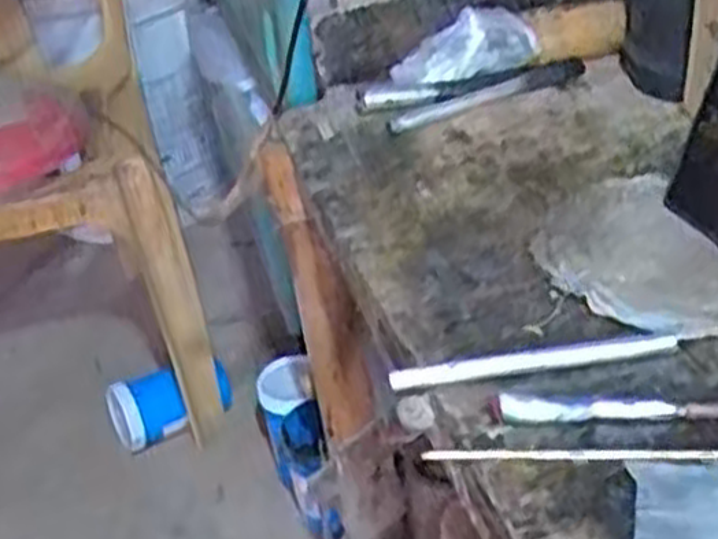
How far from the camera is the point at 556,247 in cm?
68.6

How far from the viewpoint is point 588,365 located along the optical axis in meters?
0.589

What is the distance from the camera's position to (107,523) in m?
1.279

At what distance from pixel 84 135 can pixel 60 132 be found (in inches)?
1.09

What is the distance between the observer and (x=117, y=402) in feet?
4.239

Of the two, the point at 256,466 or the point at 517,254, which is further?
the point at 256,466

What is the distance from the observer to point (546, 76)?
0.886 m

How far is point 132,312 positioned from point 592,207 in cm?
107.9

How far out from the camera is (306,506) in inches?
46.35

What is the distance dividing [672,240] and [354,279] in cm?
20.9

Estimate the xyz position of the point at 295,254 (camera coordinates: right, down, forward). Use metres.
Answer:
(-0.058, -0.014, 0.947)

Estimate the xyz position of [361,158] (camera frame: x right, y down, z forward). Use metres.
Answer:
(0.002, -0.088, 0.822)

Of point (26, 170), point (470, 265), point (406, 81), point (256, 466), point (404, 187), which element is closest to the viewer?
point (470, 265)

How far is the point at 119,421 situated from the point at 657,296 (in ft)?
2.737

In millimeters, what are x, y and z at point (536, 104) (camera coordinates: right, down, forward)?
(147, -136, 859)

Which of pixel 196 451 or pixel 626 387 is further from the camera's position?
pixel 196 451

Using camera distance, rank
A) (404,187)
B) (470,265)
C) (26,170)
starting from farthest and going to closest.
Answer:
(26,170) → (404,187) → (470,265)

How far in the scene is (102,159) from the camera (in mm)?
1128

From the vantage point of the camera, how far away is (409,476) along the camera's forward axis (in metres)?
1.103

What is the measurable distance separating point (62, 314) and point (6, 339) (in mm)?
91

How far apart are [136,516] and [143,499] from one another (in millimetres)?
27

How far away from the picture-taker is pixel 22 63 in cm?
134.1

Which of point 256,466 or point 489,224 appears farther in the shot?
point 256,466
